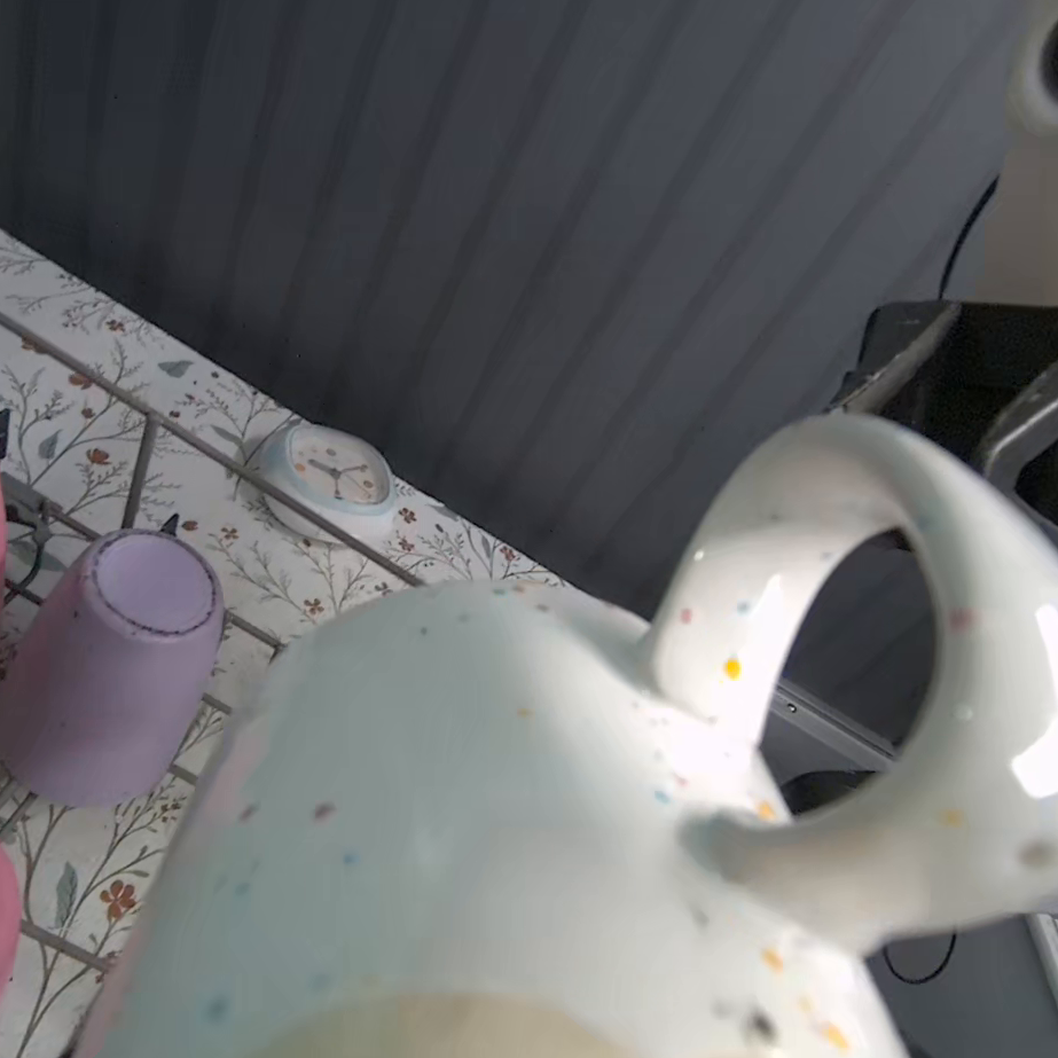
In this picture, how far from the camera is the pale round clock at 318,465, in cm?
About 58.2 centimetres from the camera.

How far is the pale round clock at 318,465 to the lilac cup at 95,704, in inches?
approx 12.7 inches

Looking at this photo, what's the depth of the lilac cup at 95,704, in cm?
It's roughly 29.5 centimetres from the lens.

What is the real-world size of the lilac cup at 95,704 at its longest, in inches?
It's 4.7 inches long.

